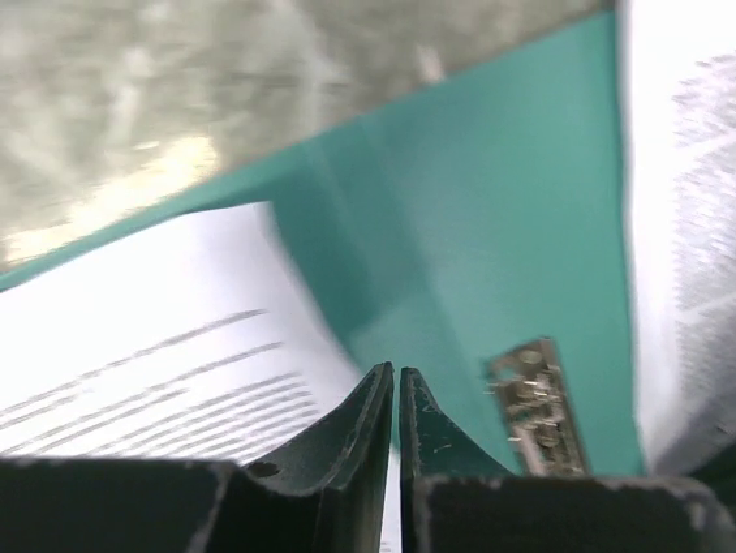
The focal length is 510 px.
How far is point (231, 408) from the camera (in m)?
0.185
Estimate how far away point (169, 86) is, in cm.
14.8
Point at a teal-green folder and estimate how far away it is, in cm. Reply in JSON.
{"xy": [450, 221], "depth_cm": 18.4}
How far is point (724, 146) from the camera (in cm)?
20.5
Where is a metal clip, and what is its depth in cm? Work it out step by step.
Position in the image: (525, 377)
Opposite edges: (507, 422), (568, 405)
Size in pixels = sqrt((568 - 507)**2 + (422 - 405)**2) = 63 px
Physical size ~ 2.9 cm
Distance from the camera = focal length * physical size / size in pixels = 510 * 2.9 / 63 = 23.5 cm
